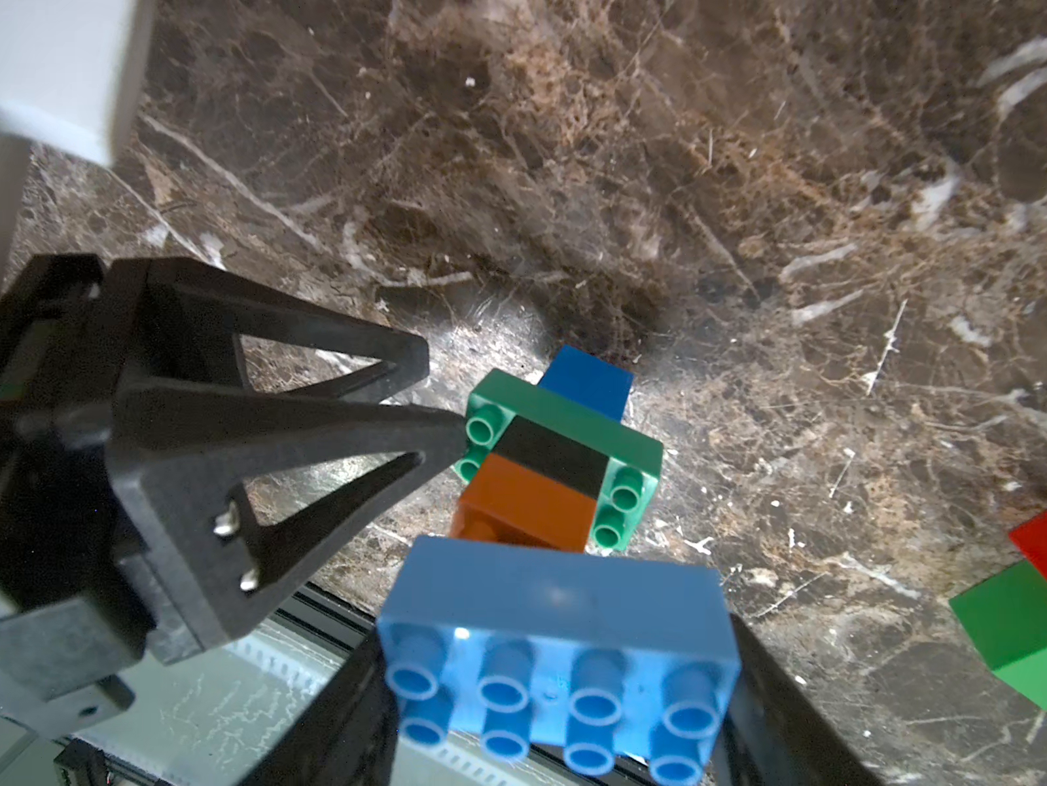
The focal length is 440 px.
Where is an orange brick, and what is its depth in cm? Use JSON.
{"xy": [516, 509], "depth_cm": 10.4}
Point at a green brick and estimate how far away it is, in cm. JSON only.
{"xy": [1044, 648], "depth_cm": 16.7}
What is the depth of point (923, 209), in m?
0.141
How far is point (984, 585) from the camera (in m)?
0.195
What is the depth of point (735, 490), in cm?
20.1
